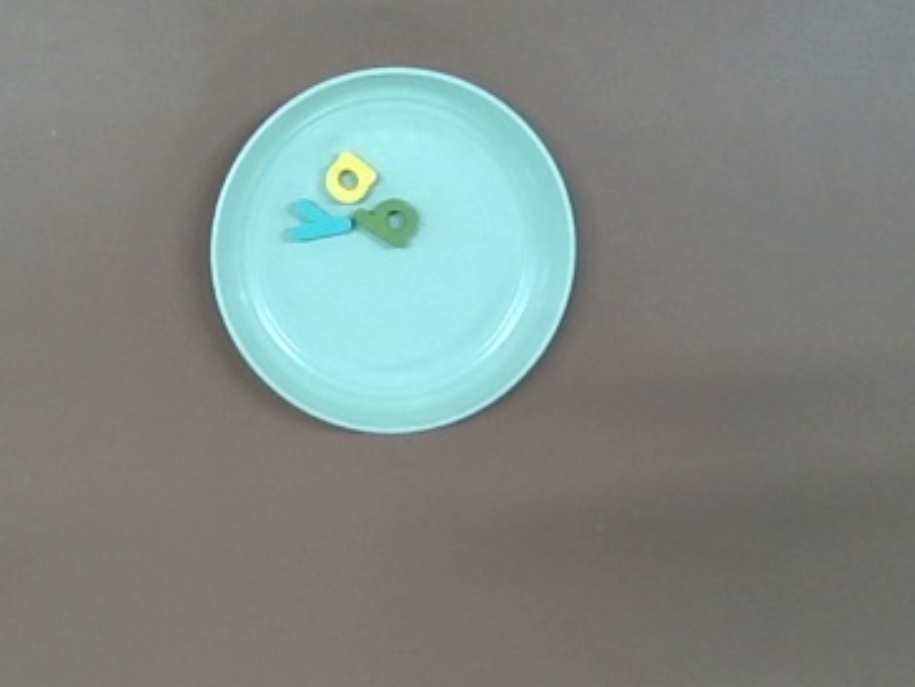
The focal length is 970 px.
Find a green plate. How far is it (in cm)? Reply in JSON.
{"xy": [379, 337], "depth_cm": 56.2}
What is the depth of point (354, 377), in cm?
56.5
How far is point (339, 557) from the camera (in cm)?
59.7
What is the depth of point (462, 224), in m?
0.546
